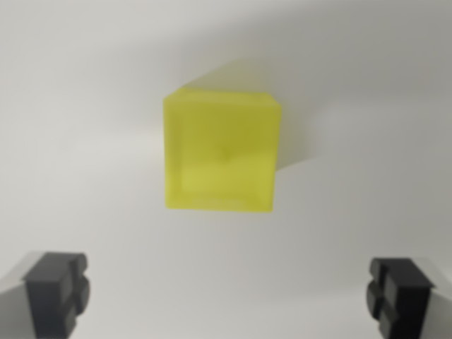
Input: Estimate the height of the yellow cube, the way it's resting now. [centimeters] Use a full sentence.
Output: The yellow cube stands 5.4 cm high.
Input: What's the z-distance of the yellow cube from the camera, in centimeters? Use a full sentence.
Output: In camera coordinates, the yellow cube has a depth of 16.6 cm.
